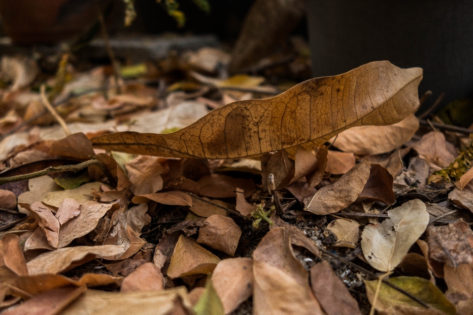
Depth reading at the decaying leaf fragment @ (287,117), in inches?
Answer: 9.2 inches
How far does the thin twig @ (374,275) lie from the point of view of this shot, in inches?
Answer: 8.2 inches
how far is the thin twig @ (374,275) from the decaying leaf fragment @ (287,117) in real life
[inches]
Answer: 3.3 inches
